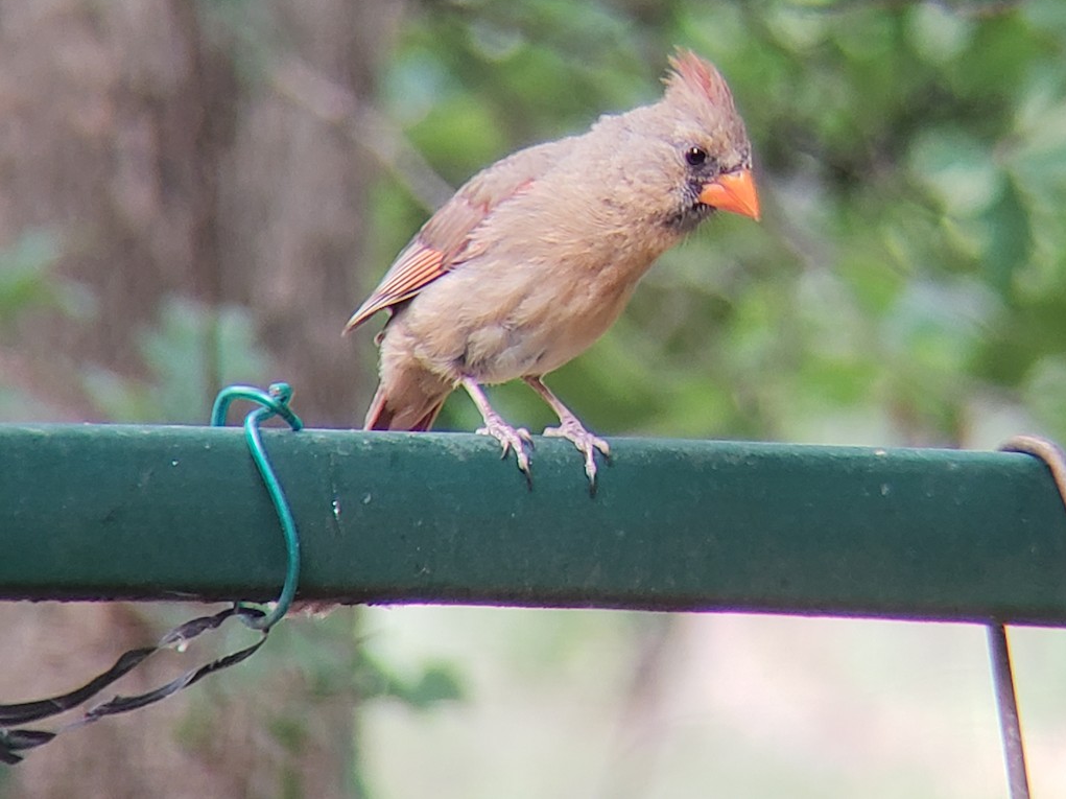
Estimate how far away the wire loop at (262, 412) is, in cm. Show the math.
Edges: (230, 385), (274, 625)
Real size ~ 6.5 cm
Apparent size = sqrt((274 - 230)**2 + (625 - 385)**2) = 244 px
Focal length ~ 24730 px
Depth = focal length * real size / apparent size = 24730 * 6.5 / 244 = 658.8 cm
